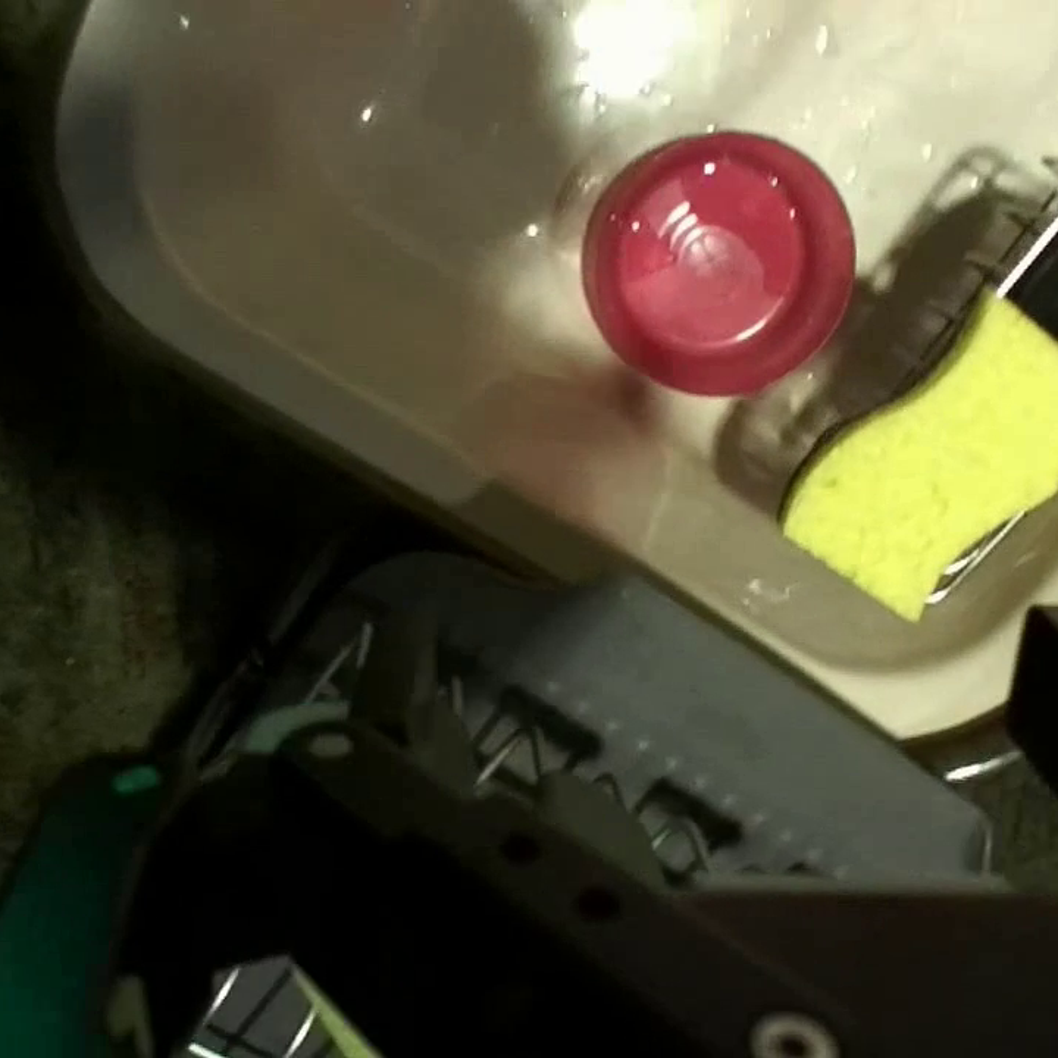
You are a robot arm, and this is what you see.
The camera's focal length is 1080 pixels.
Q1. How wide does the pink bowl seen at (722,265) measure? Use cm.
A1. about 13.0 cm

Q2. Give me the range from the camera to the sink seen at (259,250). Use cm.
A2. about 42.2 cm

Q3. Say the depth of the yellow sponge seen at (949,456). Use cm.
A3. about 40.8 cm

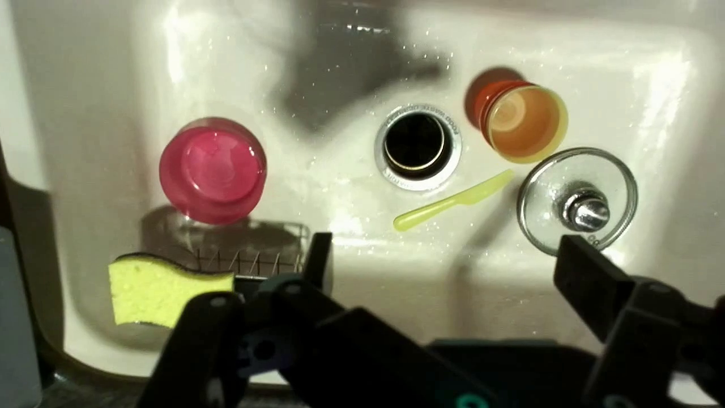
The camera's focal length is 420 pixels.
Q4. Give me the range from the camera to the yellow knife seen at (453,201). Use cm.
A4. about 56.3 cm

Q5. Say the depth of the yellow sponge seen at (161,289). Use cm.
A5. about 40.7 cm

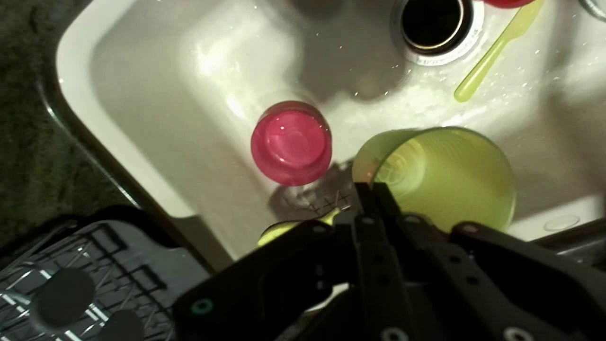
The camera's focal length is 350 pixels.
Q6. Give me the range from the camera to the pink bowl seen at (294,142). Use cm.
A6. about 54.4 cm

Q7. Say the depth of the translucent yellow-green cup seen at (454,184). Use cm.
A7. about 22.3 cm

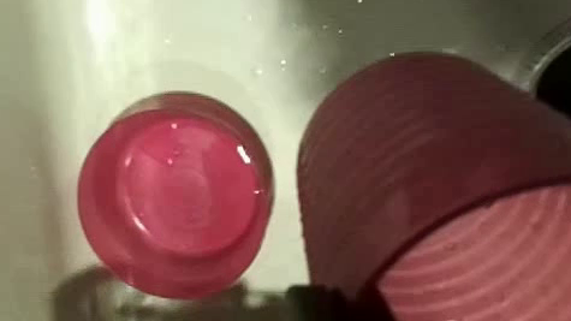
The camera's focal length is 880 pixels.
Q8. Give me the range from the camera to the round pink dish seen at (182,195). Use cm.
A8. about 57.5 cm

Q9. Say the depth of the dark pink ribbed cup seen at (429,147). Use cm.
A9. about 16.4 cm

